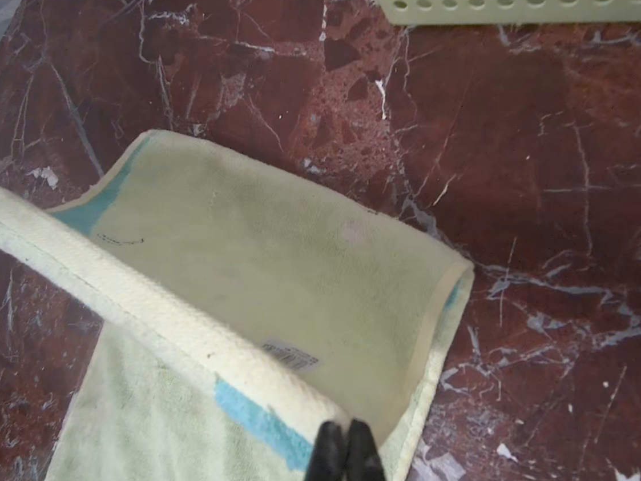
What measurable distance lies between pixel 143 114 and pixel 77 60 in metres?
0.131

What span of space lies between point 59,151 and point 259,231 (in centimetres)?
27.2

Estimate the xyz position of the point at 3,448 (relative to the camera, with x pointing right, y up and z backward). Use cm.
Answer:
(-26.9, -16.4, -35.3)

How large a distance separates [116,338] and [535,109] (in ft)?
1.061

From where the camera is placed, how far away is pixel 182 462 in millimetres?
268

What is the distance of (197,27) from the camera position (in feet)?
1.094

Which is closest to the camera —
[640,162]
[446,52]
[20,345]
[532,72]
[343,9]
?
[640,162]

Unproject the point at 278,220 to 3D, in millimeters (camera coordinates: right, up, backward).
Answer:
(-26, 12, -245)

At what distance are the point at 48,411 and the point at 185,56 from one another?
0.978 feet

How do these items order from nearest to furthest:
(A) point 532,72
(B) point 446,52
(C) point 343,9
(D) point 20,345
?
(A) point 532,72 → (B) point 446,52 → (C) point 343,9 → (D) point 20,345

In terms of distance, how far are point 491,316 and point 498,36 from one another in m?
0.152

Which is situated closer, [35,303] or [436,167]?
[436,167]

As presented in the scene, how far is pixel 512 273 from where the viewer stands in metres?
0.197

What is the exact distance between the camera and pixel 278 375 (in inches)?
4.55

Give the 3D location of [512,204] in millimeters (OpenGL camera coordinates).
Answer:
(103, 18, -202)

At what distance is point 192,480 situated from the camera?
26.2 cm

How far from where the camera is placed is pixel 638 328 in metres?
0.171

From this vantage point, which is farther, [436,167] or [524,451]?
[436,167]

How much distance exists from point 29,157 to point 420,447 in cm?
44.7

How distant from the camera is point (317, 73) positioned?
0.887 ft

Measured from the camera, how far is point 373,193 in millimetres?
238

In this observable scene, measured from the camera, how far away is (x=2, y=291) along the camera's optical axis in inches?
15.42

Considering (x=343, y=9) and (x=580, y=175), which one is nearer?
(x=580, y=175)
